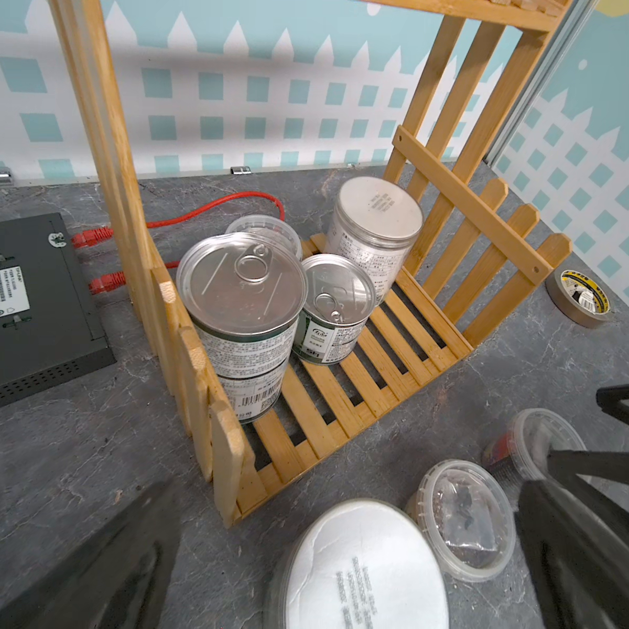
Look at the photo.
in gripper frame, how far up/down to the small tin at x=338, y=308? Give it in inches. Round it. 2 in down.
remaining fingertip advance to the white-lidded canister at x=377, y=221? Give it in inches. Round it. 10 in.
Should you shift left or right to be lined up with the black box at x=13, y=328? Left.
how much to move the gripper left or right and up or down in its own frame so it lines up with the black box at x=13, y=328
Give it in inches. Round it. 10 in left / 2 in down.
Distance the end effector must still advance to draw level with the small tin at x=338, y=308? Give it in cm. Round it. 20 cm.
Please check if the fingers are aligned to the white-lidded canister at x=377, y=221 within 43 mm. Yes.
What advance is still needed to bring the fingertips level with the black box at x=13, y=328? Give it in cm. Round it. 17 cm.
